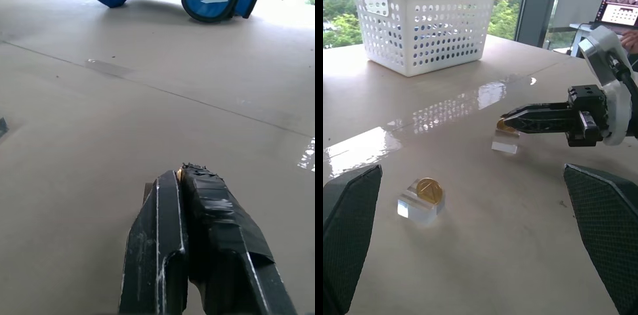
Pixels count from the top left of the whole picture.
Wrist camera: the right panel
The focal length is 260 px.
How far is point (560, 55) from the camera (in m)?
0.70
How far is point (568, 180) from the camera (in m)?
0.10
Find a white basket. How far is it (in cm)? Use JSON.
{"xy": [423, 33], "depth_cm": 45.4}
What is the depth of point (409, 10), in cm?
42.0
